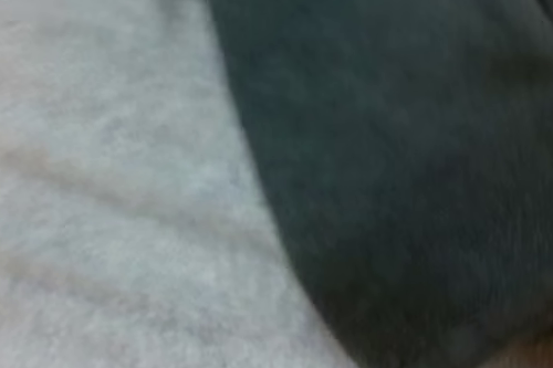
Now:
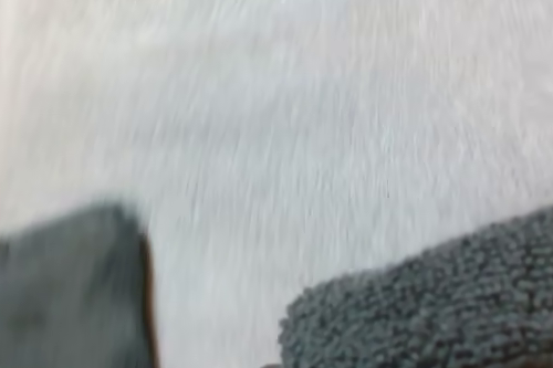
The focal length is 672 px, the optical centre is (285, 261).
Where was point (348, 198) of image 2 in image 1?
out of view
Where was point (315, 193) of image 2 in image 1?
out of view
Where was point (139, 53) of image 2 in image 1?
out of view
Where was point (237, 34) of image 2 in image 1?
out of view
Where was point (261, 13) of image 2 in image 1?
out of view
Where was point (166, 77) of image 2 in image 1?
out of view
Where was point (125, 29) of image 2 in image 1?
out of view
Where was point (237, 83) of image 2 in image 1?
out of view
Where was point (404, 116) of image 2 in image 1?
out of view
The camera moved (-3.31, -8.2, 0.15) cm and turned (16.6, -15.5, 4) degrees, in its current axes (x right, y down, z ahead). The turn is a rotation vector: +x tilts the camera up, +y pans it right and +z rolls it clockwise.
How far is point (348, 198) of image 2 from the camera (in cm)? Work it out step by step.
Match in image 1: out of view, so can't triangulate
Depth by eye ~ 31.6 cm
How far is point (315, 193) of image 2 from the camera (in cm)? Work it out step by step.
Match in image 1: out of view, so can't triangulate
Depth by eye ~ 32.8 cm
